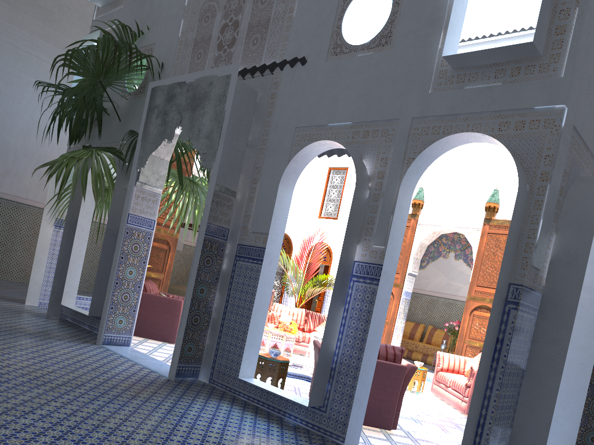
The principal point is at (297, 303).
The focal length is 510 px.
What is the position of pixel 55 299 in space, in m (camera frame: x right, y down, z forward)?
(-2.72, -0.03, 5.73)

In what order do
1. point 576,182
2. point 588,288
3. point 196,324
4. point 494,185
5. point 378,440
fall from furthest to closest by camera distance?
point 494,185 → point 196,324 → point 378,440 → point 588,288 → point 576,182

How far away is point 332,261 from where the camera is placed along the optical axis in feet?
30.2

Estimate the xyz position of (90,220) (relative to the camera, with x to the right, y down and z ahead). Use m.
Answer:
(-2.25, -0.90, 5.55)

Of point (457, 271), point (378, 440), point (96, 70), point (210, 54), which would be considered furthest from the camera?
point (457, 271)

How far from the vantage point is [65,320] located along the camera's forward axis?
5.59 meters

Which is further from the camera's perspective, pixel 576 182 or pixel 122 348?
pixel 122 348

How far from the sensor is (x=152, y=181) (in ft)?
15.1

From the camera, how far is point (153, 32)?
16.9 ft

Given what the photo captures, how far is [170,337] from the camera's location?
19.6 feet

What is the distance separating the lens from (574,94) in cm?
252

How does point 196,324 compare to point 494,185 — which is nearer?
point 196,324

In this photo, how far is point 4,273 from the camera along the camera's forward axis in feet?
27.8

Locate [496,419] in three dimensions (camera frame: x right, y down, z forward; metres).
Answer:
(0.99, 0.58, 2.52)

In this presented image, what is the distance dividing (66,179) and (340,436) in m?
3.71

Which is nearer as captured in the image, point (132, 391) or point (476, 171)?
point (132, 391)

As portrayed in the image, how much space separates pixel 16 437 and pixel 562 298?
2672 mm

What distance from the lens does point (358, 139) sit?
3257 mm

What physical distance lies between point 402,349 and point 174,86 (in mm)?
2866

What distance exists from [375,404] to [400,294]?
4.41m

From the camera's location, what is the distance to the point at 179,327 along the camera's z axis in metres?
3.79

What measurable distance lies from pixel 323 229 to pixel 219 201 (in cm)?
497

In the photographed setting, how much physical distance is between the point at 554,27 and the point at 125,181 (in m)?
3.94
